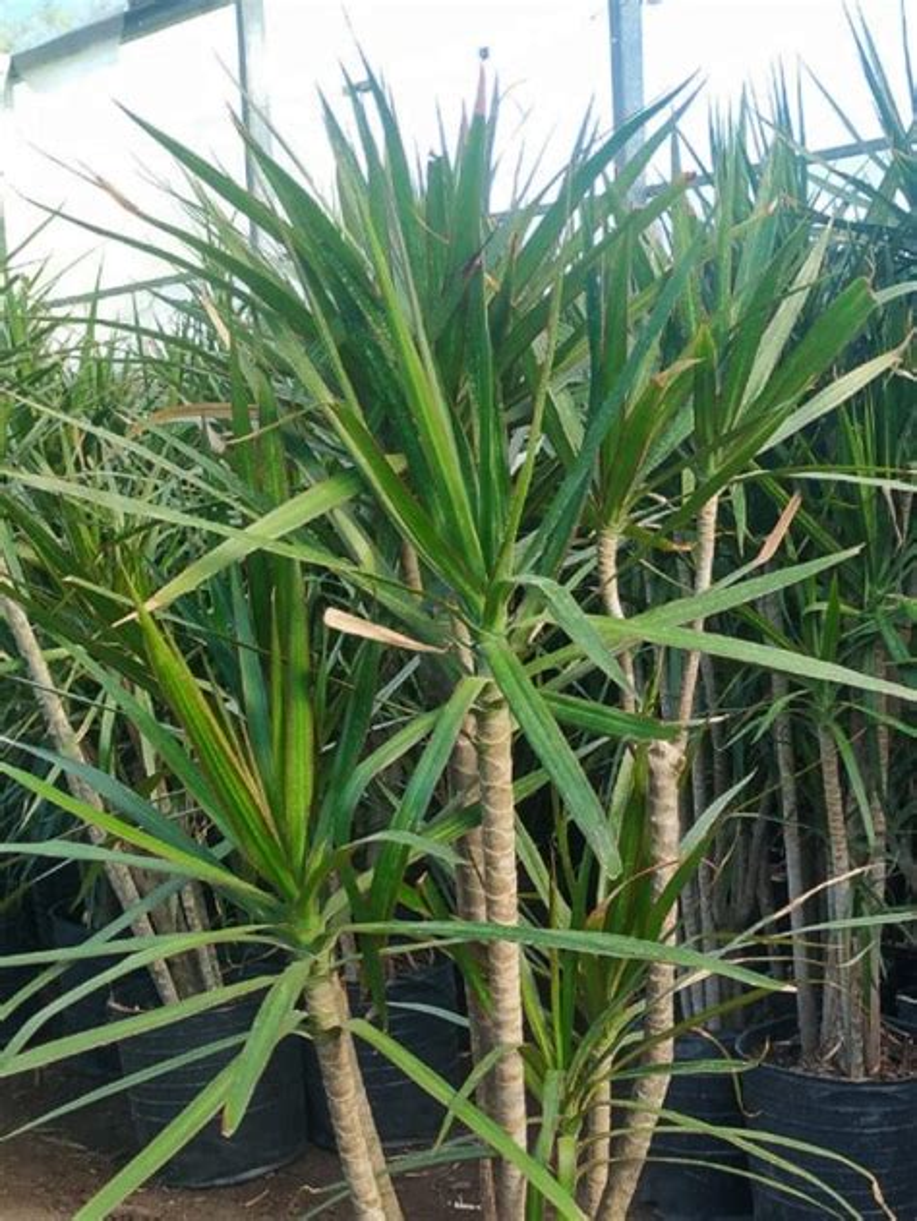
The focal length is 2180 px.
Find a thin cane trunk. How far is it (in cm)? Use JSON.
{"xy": [604, 1090], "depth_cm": 285.9}
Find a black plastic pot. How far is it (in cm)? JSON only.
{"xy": [184, 1084], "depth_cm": 421.9}
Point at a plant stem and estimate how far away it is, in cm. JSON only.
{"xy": [794, 852], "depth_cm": 369.7}
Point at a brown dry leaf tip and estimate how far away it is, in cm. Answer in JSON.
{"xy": [374, 631], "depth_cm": 244.4}
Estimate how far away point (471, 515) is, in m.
2.491
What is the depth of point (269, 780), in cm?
256.7
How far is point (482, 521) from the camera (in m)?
2.497
